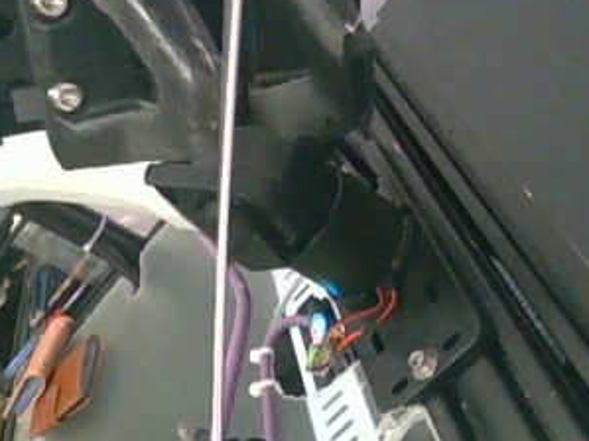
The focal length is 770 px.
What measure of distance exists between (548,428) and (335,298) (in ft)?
0.502

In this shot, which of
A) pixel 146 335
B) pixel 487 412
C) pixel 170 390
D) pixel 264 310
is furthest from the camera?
pixel 146 335

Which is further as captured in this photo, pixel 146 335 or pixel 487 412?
pixel 146 335

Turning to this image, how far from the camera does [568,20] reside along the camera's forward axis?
1.477ft

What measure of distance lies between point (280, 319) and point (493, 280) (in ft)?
0.531

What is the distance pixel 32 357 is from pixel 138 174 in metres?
0.500

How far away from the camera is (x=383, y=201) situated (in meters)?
0.433

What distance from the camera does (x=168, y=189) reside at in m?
0.380

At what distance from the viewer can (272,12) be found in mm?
170

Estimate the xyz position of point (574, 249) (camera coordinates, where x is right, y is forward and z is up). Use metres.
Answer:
(0.126, 0.370, -0.013)

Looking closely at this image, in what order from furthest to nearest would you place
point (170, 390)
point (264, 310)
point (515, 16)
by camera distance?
point (170, 390) > point (264, 310) > point (515, 16)

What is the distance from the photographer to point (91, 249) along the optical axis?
2.481ft

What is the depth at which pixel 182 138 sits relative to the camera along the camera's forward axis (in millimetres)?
127

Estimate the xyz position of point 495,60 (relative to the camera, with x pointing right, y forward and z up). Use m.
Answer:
(0.121, 0.486, 0.098)

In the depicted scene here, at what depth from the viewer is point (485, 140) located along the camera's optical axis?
456 mm

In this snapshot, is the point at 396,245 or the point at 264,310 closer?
the point at 396,245

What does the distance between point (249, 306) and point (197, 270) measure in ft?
0.396

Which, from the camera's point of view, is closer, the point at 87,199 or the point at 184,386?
the point at 87,199

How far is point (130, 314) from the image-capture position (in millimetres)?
731

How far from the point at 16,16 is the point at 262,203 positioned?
0.658 feet

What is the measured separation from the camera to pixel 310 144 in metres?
0.378

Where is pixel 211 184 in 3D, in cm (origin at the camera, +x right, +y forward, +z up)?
(-3.9, 35.7, 1.7)

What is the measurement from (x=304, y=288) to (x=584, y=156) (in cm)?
20.2
